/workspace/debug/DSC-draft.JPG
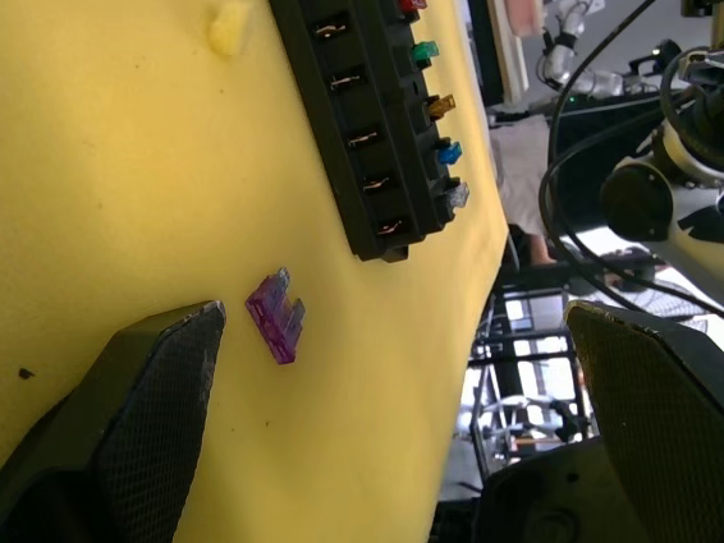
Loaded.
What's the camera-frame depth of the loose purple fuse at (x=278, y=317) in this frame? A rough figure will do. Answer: Approximately 12 cm.
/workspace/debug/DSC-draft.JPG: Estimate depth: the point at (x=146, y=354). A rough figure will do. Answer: It's about 7 cm away.
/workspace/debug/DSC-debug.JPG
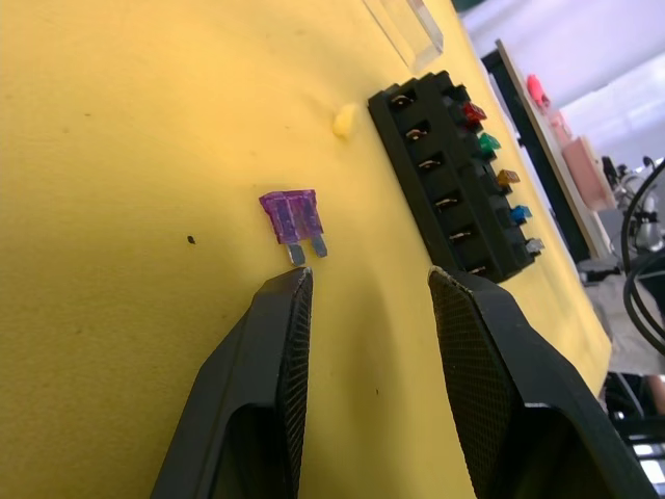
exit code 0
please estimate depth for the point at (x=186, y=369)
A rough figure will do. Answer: 8 cm.
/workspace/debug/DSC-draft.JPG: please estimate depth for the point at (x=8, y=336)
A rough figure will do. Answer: Maybe 7 cm.
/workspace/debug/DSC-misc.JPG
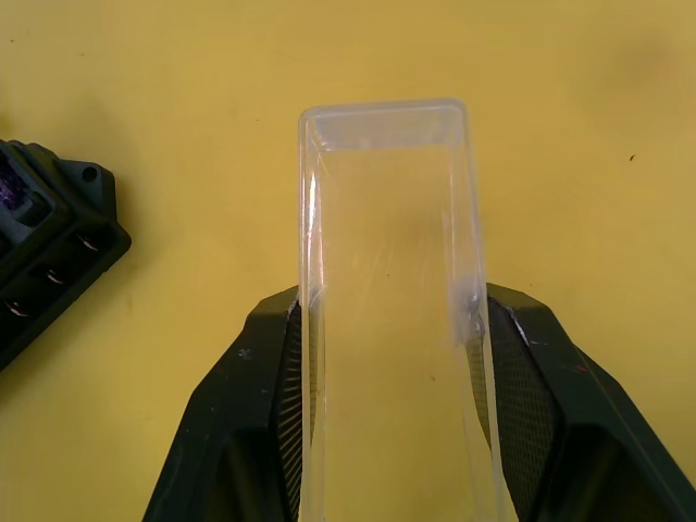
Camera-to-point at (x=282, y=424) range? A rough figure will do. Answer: 6 cm or so.
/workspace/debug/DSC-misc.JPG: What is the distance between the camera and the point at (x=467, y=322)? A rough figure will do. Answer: Maybe 8 cm.
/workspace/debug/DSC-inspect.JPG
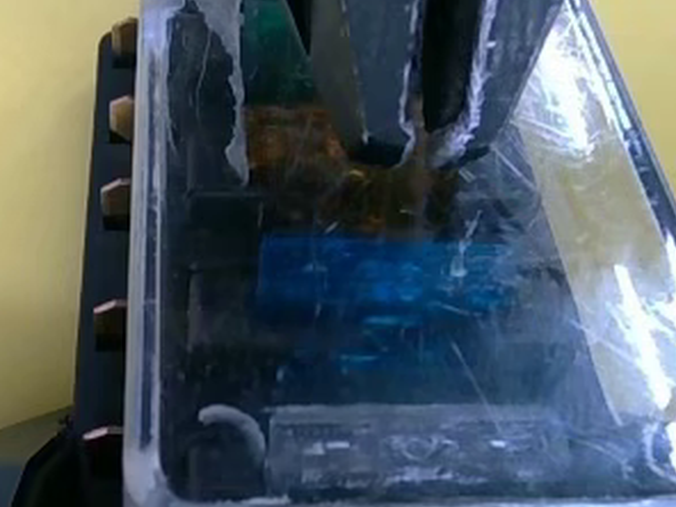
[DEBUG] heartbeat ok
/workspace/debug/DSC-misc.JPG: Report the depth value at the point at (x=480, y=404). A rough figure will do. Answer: About 8 cm.
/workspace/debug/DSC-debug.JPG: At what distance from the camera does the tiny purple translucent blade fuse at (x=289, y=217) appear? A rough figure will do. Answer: Depth: 11 cm.
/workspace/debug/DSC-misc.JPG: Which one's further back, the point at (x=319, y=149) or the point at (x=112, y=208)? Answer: The point at (x=112, y=208) is further.
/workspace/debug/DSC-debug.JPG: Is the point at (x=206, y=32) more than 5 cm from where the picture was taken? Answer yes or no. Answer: Yes.
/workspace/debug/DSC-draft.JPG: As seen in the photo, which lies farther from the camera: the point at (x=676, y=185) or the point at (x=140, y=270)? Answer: The point at (x=676, y=185), I'd say.
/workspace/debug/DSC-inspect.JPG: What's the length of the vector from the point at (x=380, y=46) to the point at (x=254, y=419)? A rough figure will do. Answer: approx 3 cm
